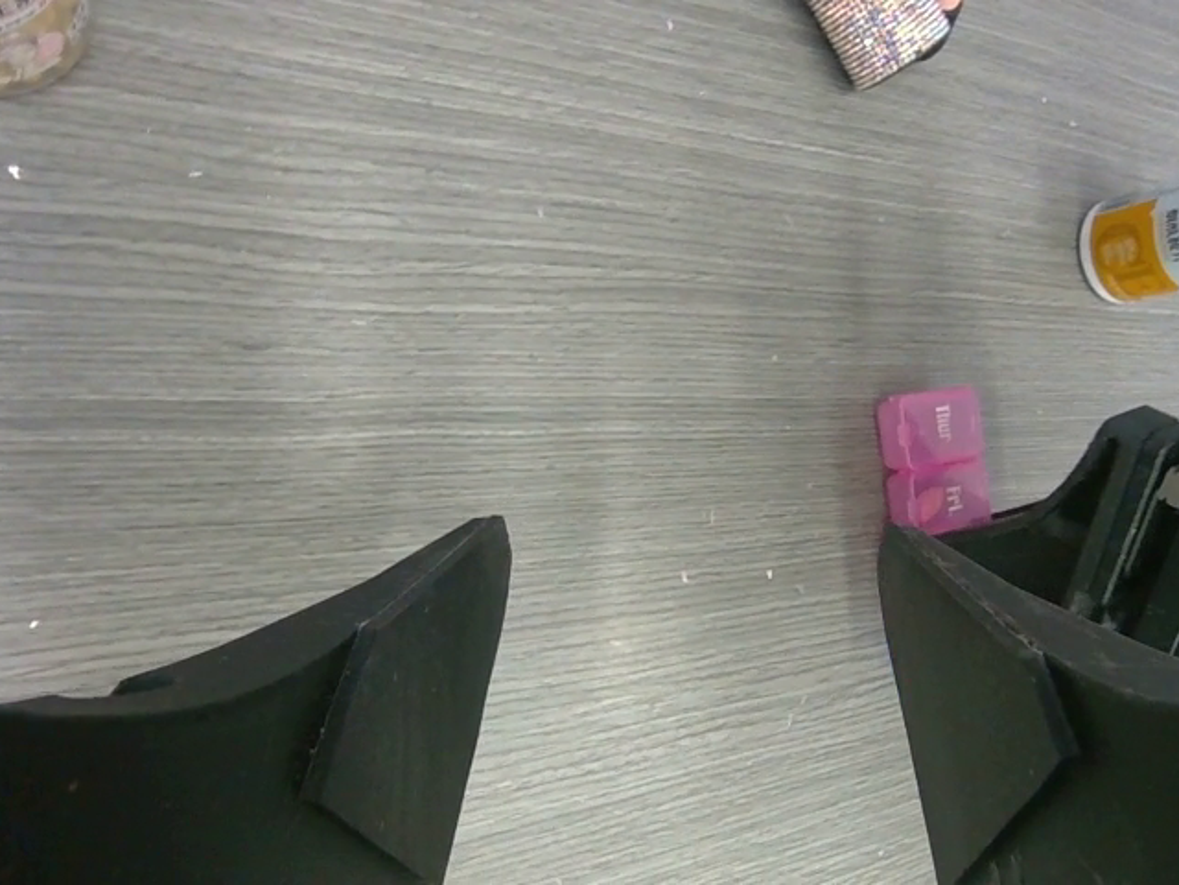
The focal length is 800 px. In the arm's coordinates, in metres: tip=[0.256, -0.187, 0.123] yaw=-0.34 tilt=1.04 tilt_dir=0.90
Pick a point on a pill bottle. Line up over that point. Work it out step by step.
Pill bottle: at (1152, 235)
Spot straight below the gripper: (516, 529)
Offset right in the picture ~ 0.264 m
Offset up in the picture ~ 0.126 m
Picture right, in the arm's axes = (cos(yaw), sin(yaw)) = (cos(-0.34), sin(-0.34)) = (0.943, -0.333)
Picture up, in the arm's axes = (-sin(yaw), cos(yaw)) = (0.333, 0.943)
Move = offset right * picture right + offset up * picture up = 0.264 * (0.943, -0.333) + 0.126 * (0.333, 0.943) = (0.291, 0.031) m
Target = tip + move = (0.256, -0.187) + (0.291, 0.031) = (0.547, -0.156) m
Distance to move = sqrt(0.291**2 + 0.031**2) = 0.293 m
Lined up before the move (within 0.02 m)? 0.293 >= 0.02, so no
